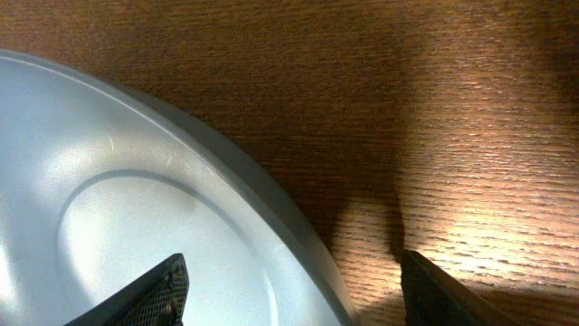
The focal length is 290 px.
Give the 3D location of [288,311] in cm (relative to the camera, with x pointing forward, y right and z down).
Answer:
(11.4, 0.1, 5.9)

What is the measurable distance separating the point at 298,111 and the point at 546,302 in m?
0.10

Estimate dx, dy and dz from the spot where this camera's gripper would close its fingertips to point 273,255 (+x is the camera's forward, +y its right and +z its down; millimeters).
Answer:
(13, -5, 0)

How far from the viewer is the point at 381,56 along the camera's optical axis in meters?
0.09

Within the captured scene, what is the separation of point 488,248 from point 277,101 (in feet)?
0.28

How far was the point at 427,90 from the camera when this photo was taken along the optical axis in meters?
0.09

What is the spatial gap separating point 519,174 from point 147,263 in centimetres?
14.4

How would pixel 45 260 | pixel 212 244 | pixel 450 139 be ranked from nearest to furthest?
pixel 450 139
pixel 212 244
pixel 45 260

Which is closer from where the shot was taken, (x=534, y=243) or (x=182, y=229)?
(x=534, y=243)

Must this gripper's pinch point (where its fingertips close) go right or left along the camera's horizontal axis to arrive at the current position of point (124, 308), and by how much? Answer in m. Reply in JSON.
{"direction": "left", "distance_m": 0.035}

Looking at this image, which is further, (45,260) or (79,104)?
(45,260)

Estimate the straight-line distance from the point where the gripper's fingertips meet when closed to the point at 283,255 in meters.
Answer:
0.01

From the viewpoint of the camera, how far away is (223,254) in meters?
0.12

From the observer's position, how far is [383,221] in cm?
10.1

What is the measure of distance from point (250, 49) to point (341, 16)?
0.03 metres

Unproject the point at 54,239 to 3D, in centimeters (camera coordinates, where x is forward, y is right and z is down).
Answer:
(14.0, -11.2, 3.7)

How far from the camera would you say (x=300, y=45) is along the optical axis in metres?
0.09

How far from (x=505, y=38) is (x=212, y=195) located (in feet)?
0.34

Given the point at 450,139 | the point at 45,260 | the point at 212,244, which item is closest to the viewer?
the point at 450,139

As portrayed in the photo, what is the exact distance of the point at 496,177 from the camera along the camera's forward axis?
0.291 feet

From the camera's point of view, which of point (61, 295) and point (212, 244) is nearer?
point (212, 244)

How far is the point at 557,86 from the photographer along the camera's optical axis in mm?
79

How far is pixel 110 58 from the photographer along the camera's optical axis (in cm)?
11.3

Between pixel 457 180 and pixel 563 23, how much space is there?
4.8cm

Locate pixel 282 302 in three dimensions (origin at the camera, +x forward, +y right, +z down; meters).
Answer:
(0.114, -0.002, 0.055)

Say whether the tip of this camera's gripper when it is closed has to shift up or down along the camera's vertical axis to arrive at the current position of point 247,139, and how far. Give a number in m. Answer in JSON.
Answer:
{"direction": "up", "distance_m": 0.043}

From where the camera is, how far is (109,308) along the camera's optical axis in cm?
6.3
